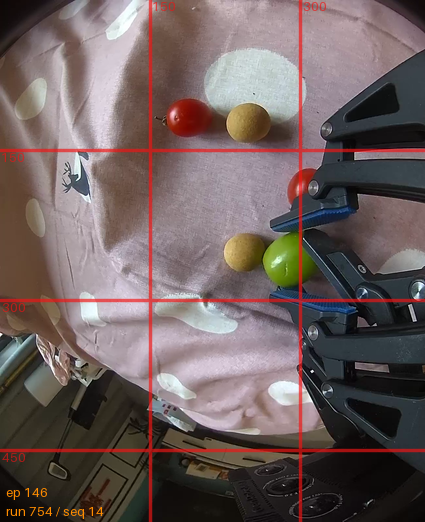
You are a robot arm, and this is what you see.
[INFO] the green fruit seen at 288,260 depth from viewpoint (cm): 11
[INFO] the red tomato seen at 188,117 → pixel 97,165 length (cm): 8
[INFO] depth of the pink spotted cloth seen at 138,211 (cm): 14
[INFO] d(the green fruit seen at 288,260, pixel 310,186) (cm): 5
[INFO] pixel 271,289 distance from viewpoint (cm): 15
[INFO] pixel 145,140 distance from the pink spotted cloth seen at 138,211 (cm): 6
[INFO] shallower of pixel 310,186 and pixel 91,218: pixel 310,186
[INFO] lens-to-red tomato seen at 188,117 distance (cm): 10
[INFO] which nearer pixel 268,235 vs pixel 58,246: pixel 268,235
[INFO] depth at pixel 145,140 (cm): 12
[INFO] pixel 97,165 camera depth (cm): 11
